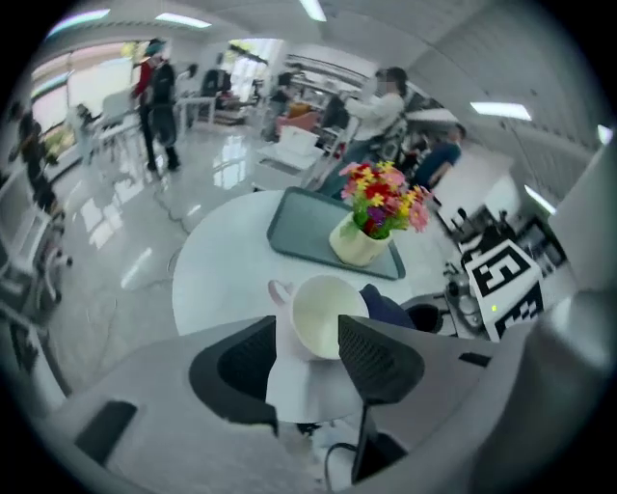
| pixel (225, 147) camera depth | 1.89 meters |
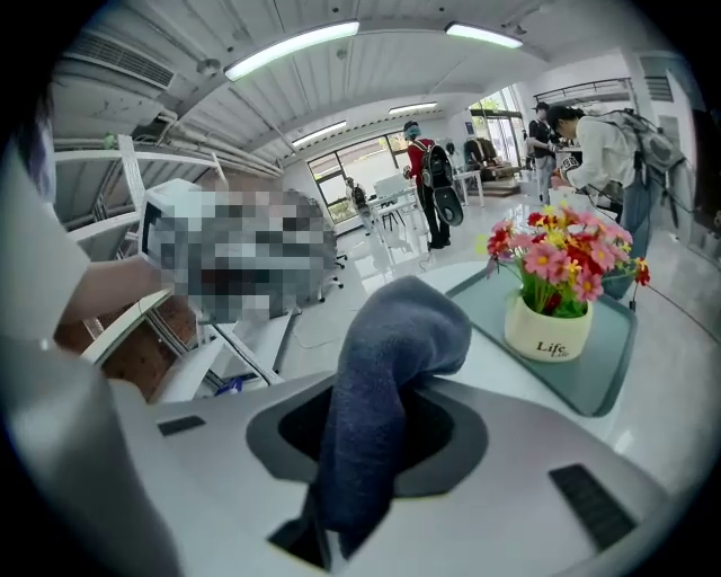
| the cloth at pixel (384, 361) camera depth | 0.07 meters |
